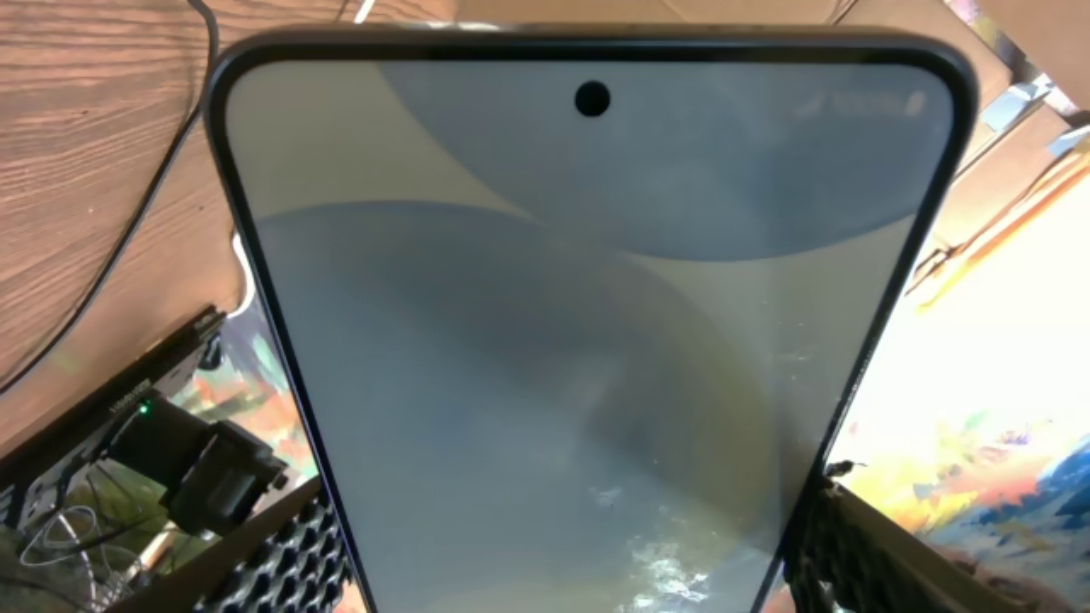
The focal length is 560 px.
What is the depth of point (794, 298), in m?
0.067
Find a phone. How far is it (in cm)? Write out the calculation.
Location: (579, 324)
Endpoints: (268, 319), (888, 319)
Size in pixels = 888 − 268 = 620 px
Real size ≈ 7.7 cm
Depth = focal length × real size / size in pixels = 560 × 7.7 / 620 = 7.0 cm
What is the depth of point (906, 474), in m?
1.156
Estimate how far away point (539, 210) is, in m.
0.062
